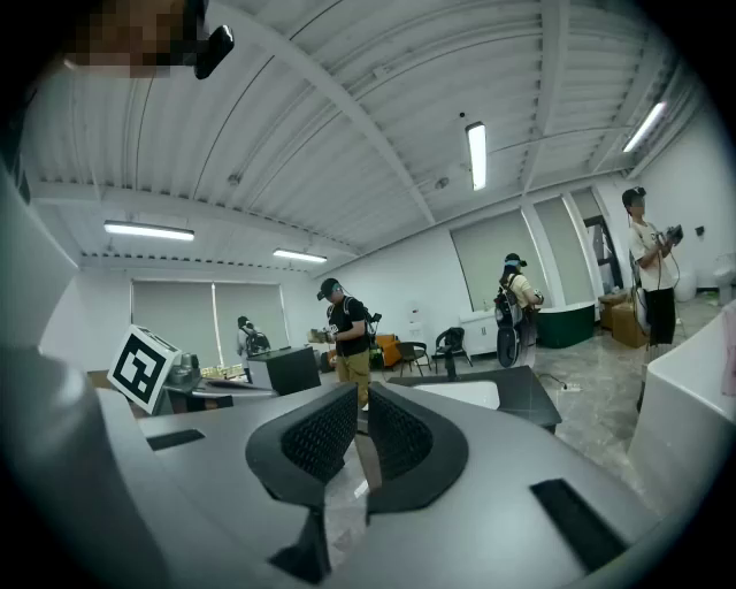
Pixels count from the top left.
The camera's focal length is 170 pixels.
Which is farther out, the surface at (x=492, y=311) or the surface at (x=283, y=296)?
1. the surface at (x=492, y=311)
2. the surface at (x=283, y=296)
2.
Work out how far the surface at (x=267, y=369) is from the camera's viewpoint.
1. 2.32 m
2. 3.76 m
3. 1.43 m
4. 0.88 m
4.
The surface at (x=306, y=280) vs the surface at (x=490, y=221): is the first one nearer the camera?
1. Yes
2. No
2.
How far back from the lens is the surface at (x=260, y=314)?
1. 2.73 m
2. 3.91 m
2.
Distance, the surface at (x=267, y=369) to the surface at (x=393, y=266)?
1. 1.61 m
2. 3.36 m
3. 0.37 m
4. 0.77 m
2.
What's the range from the camera to the surface at (x=393, y=266)?
1. 1.26 m
2. 1.83 m
3. 2.65 m
4. 3.83 m
4.
how far the surface at (x=492, y=311) from the surface at (x=306, y=280)
1. 4.67 m
2. 9.36 m
3. 2.33 m
4. 18.76 m
1.
